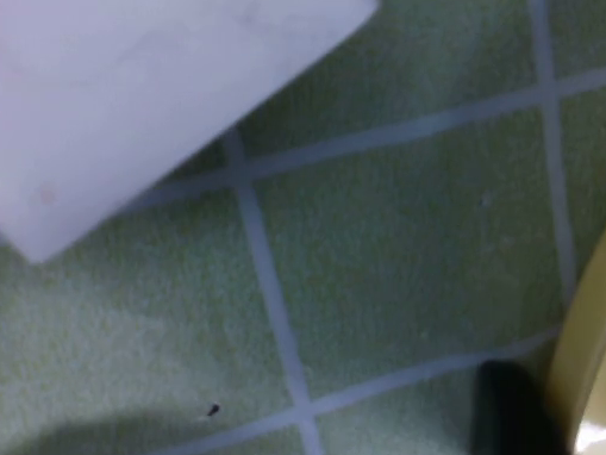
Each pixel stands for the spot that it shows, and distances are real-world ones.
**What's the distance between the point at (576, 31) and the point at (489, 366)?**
5.4cm

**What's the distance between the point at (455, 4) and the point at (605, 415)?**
7.1cm

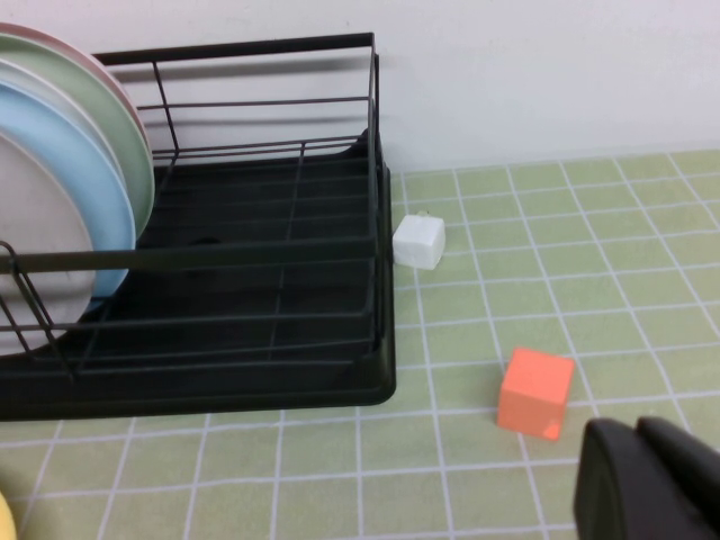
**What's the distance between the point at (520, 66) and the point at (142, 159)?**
37.1cm

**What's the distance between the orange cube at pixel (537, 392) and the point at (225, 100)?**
44.3cm

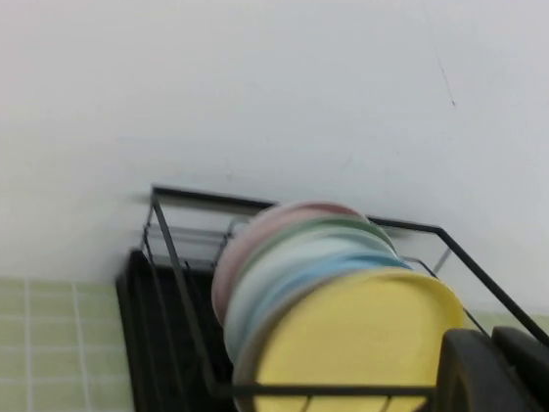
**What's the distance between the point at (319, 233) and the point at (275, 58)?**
22.9cm

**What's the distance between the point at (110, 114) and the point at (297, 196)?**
26.5cm

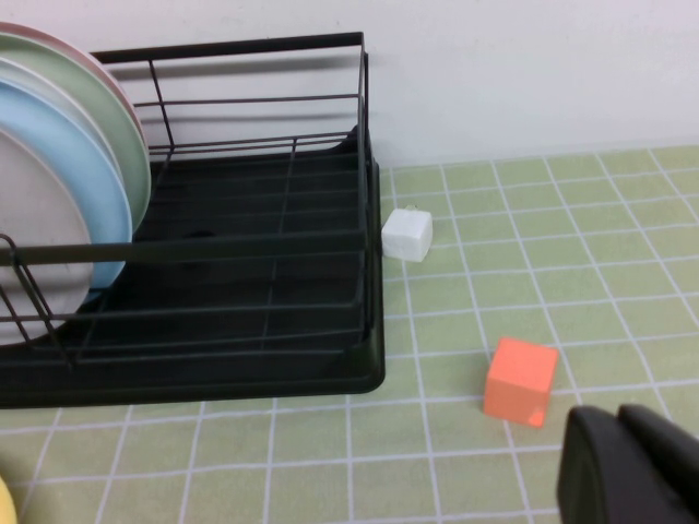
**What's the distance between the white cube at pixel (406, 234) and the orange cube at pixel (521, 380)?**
19.2cm

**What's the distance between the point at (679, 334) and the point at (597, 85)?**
30.4cm

